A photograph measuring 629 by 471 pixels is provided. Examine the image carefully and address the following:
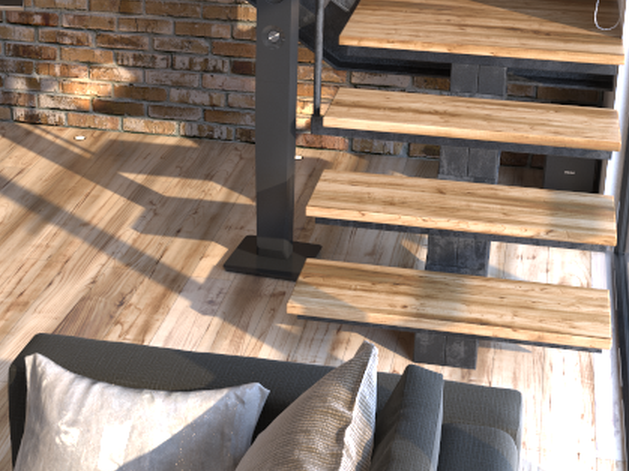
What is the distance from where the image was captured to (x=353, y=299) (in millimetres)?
3758

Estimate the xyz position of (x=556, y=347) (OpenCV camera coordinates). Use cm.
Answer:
(66, 31, 372)

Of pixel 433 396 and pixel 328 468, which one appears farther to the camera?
pixel 433 396

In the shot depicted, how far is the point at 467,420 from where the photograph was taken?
2469 mm

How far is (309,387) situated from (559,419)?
1231mm

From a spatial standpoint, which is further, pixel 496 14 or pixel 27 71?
pixel 27 71

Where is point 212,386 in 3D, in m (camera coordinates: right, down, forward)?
(-0.20, 0.29, 2.55)

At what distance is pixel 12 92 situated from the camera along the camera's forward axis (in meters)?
5.48

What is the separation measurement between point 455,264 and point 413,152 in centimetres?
138

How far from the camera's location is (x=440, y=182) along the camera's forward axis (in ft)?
13.4

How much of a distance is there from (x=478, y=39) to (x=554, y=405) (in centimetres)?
122

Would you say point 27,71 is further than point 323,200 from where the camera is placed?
Yes

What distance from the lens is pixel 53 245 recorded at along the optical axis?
446cm

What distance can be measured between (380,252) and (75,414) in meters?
2.14

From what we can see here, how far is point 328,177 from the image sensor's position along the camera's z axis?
4086mm

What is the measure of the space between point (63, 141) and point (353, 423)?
336 centimetres

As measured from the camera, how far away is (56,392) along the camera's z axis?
2494 millimetres

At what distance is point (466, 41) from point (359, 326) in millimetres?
960

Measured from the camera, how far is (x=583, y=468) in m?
3.37

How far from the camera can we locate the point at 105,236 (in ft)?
14.9

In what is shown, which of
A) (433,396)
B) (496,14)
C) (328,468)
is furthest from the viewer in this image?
(496,14)

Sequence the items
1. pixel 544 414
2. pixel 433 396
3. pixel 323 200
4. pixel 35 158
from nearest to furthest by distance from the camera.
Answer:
pixel 433 396, pixel 544 414, pixel 323 200, pixel 35 158

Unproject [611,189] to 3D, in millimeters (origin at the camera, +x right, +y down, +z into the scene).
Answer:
(985, -154, 4456)
